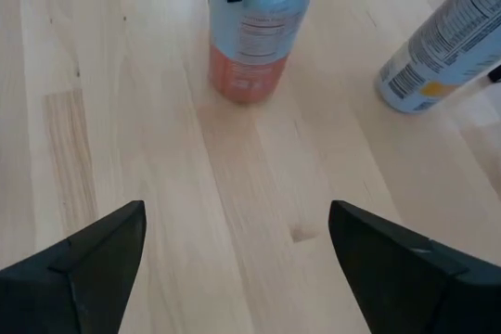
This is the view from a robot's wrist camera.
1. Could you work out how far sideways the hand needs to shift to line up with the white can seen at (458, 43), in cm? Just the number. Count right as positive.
15.9
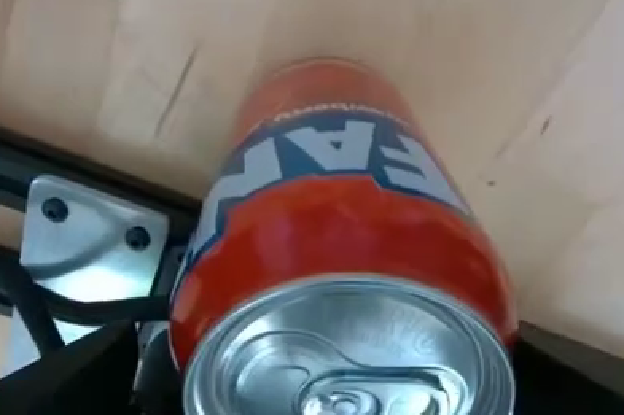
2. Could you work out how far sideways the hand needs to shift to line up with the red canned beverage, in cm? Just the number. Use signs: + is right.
0.2
